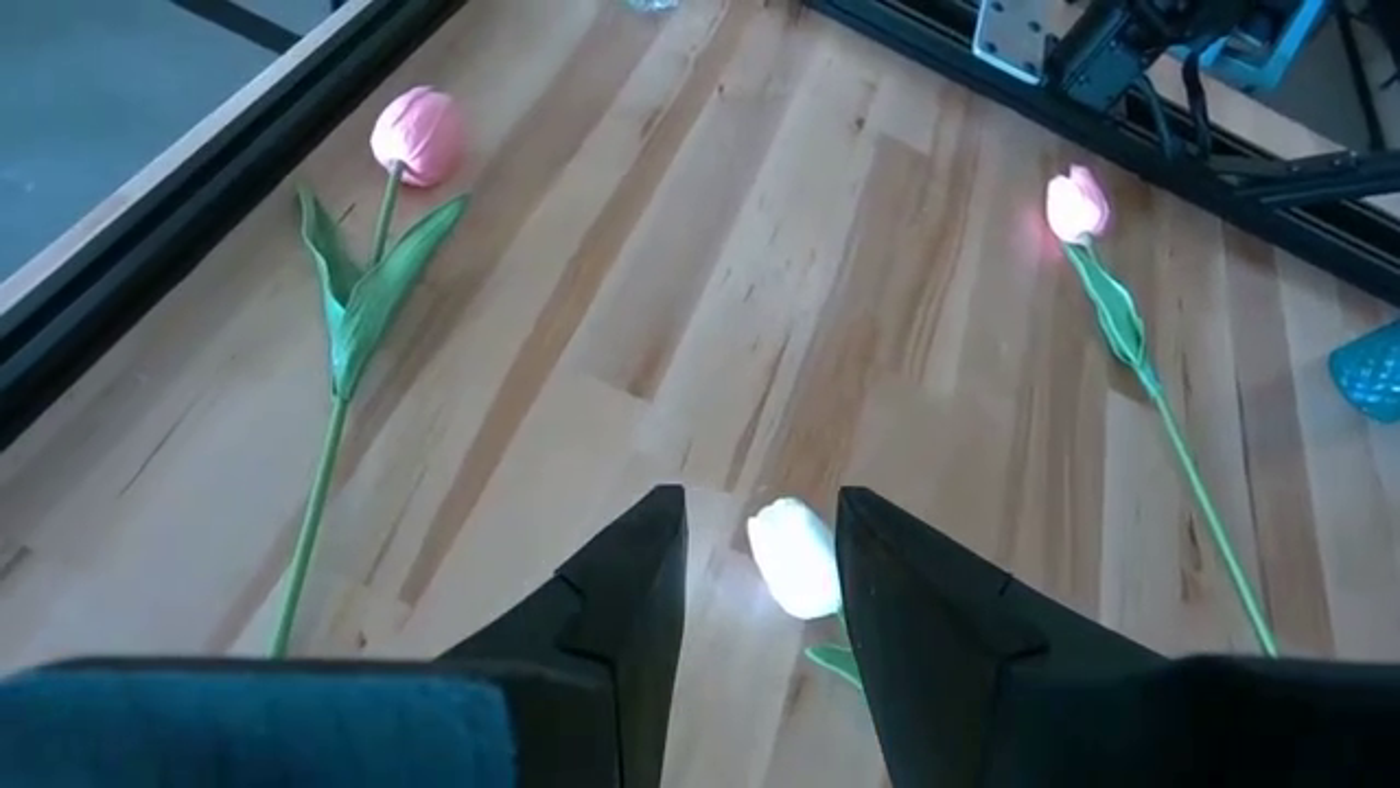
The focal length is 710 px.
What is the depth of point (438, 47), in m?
0.363
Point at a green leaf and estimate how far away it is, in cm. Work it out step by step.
Pixel: (386, 283)
Endpoints: (332, 373), (432, 211)
Size in pixels = sqrt((432 - 332)^2 + (373 - 211)^2) = 190 px
Real size ≈ 7.8 cm
Depth = focal length * real size / size in pixels = 710 * 7.8 / 190 = 29.1 cm
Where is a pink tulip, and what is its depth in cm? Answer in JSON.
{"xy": [421, 138], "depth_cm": 30.3}
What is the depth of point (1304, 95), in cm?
272.2
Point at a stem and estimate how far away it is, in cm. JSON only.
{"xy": [337, 403], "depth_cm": 25.9}
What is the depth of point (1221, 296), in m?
0.457
